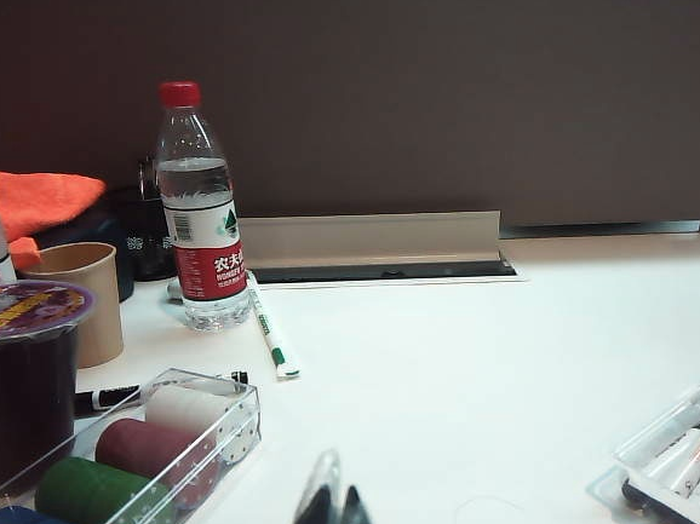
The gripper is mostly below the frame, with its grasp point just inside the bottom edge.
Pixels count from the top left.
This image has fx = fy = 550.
Question: After a 200mm push forward along its pointing axis, is the end effector still shy of the green-tipped pen located at (273, 329)? Answer yes or no.
Answer: Yes

Question: need to line the fingers up with the green-tipped pen located at (273, 329), which way, left or right?
Answer: My answer: left.

